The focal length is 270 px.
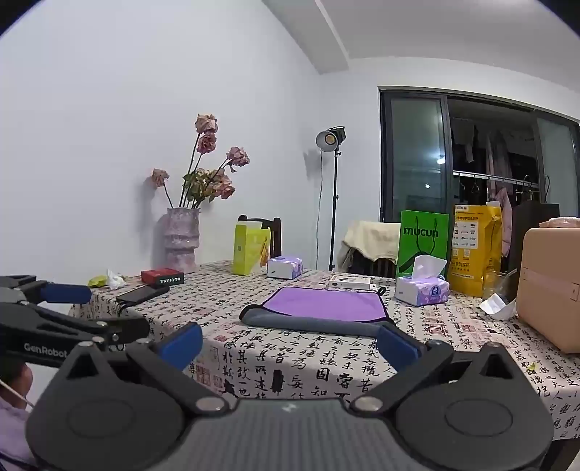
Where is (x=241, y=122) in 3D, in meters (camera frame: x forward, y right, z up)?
(1.324, -0.276, 0.759)

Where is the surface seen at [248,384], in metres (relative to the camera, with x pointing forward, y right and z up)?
(0.397, -0.070, -0.199)

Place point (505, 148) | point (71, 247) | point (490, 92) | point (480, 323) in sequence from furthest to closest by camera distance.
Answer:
point (505, 148), point (490, 92), point (71, 247), point (480, 323)

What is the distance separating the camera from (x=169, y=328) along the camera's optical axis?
46.1cm

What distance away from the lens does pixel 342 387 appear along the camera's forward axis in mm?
336

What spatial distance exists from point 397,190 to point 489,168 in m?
1.679

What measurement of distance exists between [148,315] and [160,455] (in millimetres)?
539

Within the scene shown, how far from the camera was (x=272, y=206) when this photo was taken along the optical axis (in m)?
1.740

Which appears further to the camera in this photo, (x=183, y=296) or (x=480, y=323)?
(x=183, y=296)

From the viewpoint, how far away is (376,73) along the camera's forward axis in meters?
2.100

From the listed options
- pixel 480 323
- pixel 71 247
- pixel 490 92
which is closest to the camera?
pixel 480 323

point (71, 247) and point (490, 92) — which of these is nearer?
point (71, 247)

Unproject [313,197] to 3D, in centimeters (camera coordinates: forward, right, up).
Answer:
(234.4, 19.1, 56.0)

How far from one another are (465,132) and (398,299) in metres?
3.432

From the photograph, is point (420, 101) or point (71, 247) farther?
point (420, 101)

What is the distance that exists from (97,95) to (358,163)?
84.25 inches

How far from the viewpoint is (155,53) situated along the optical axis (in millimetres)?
719

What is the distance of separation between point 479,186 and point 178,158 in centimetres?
332.3

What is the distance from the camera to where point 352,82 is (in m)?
2.210

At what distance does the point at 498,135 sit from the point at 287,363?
3.972 meters

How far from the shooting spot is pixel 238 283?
0.844 meters

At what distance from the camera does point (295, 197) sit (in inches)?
80.65

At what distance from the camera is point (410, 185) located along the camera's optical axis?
7.412 ft
